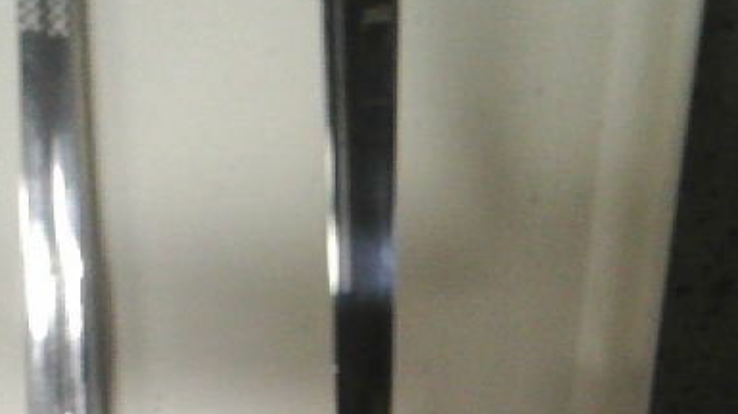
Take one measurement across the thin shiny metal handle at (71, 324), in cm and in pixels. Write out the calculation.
Actual size: about 1.2 cm
Edge pixels: (27, 326), (100, 323)
Apparent size = sqrt((100 - 27)^2 + (326 - 323)^2) = 73 px
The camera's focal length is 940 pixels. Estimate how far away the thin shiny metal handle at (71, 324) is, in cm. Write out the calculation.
Depth = focal length * actual size / apparent size = 940 * 1.2 / 73 = 15.5 cm
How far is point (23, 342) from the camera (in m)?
0.152
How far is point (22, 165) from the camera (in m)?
0.144
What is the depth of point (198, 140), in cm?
14.1
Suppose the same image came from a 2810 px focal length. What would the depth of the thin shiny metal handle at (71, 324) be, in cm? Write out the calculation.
Depth = focal length * actual size / apparent size = 2810 * 1.2 / 73 = 46.2 cm
